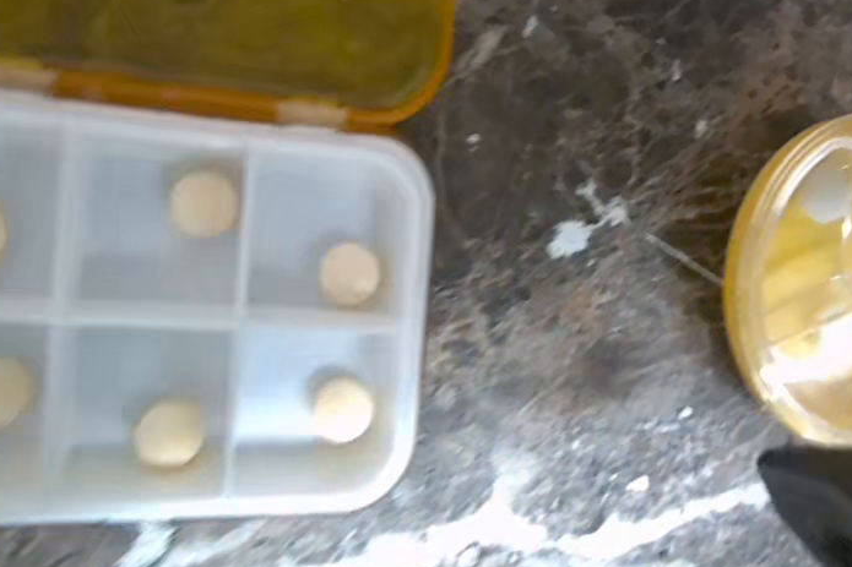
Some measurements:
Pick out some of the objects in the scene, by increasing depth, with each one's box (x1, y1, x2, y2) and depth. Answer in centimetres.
- round white pill: [132, 398, 203, 469], 15.1 cm
- round white pill: [169, 169, 239, 238], 15.2 cm
- round white pill: [319, 241, 381, 307], 16.1 cm
- round white pill: [311, 375, 375, 445], 16.2 cm

